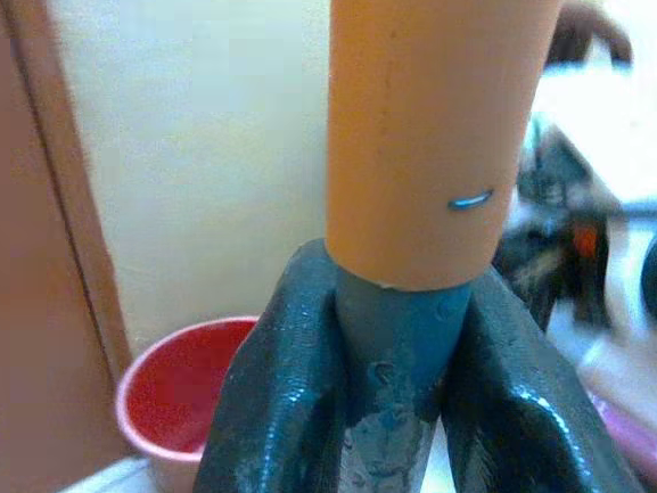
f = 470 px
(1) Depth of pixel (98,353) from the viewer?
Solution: Estimated at 27.0in.
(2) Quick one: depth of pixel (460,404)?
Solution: 2.7in, roughly.
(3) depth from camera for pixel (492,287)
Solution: 2.8in, roughly.
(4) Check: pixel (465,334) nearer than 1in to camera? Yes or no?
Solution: No
